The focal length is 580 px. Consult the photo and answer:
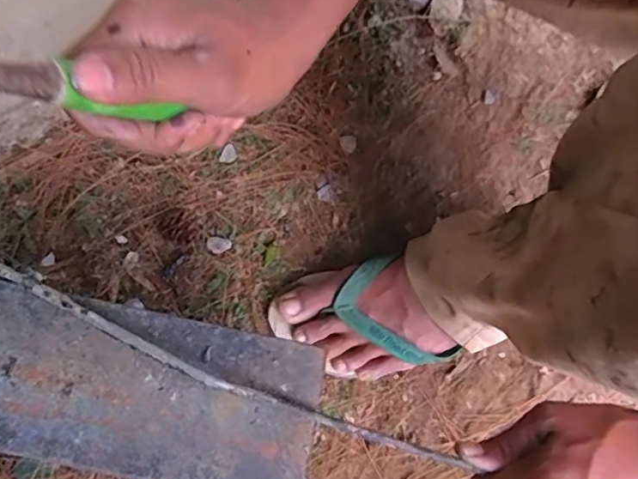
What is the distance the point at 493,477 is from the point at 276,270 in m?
0.282

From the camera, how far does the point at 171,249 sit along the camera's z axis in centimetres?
56.8

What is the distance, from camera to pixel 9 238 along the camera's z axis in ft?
1.704

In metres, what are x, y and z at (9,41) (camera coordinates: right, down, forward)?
(-0.281, -0.179, 0.518)

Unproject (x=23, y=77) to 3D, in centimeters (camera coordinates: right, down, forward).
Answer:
(-12.1, -6.6, 23.3)

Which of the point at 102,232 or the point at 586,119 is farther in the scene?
the point at 102,232

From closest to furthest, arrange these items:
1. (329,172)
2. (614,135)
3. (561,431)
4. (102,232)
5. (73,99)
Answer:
(73,99)
(614,135)
(561,431)
(102,232)
(329,172)

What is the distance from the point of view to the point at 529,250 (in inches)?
14.81

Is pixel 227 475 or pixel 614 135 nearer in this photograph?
pixel 614 135

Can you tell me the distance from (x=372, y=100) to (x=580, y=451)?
0.414 meters

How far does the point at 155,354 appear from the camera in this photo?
328 mm

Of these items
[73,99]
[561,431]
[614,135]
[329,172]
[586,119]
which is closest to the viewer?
[73,99]

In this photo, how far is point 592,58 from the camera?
718 mm

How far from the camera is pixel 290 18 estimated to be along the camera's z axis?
304 mm

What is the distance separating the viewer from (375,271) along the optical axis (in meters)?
0.538

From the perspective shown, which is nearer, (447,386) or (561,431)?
(561,431)

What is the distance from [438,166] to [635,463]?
0.359 metres

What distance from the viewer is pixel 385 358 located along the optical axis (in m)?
0.537

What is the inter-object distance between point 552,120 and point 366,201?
0.227m

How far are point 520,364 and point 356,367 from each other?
0.168 metres

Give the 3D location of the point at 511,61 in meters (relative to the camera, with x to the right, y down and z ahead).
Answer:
(0.203, -0.189, 0.699)

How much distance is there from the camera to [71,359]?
1.078 ft

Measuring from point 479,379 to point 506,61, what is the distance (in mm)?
350
